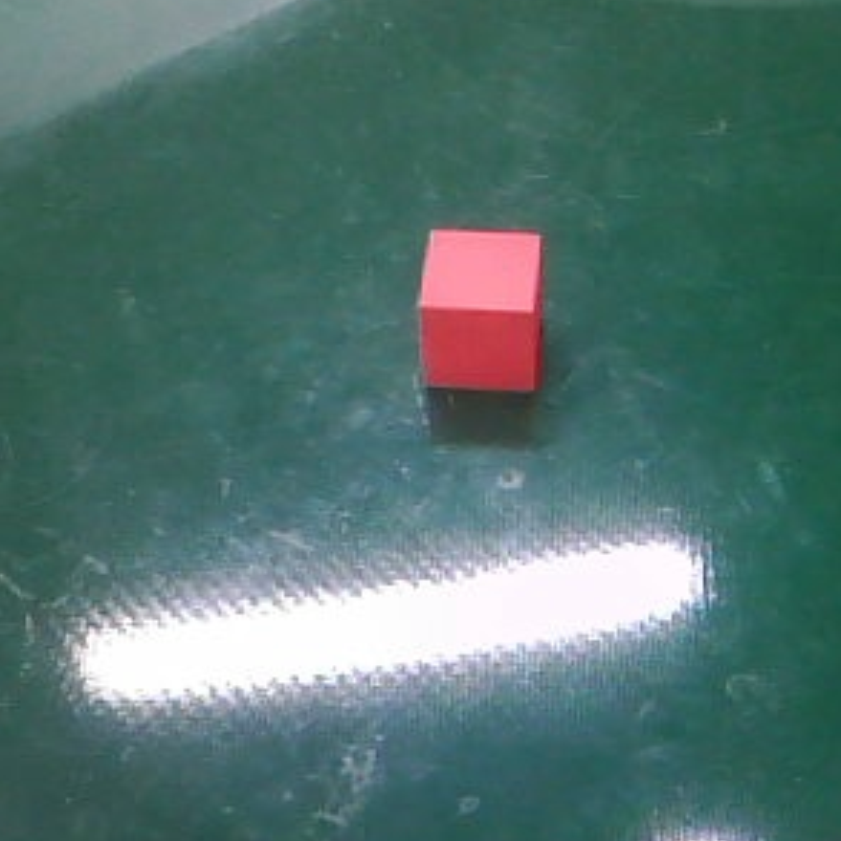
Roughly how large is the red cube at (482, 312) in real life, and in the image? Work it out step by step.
True span ≈ 4.9 cm
Opposite edges: (482, 231), (482, 391)
Span in pixels = 391 − 231 = 160 px
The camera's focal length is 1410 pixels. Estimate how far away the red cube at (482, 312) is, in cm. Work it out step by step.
Distance = focal length × true span / span in pixels = 1410 × 4.9 / 160 = 43.2 cm
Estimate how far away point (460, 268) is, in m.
0.427
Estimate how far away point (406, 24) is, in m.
0.560
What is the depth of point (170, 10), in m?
0.569
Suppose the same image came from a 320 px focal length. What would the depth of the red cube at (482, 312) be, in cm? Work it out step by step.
Distance = focal length × true span / span in pixels = 320 × 4.9 / 160 = 9.8 cm
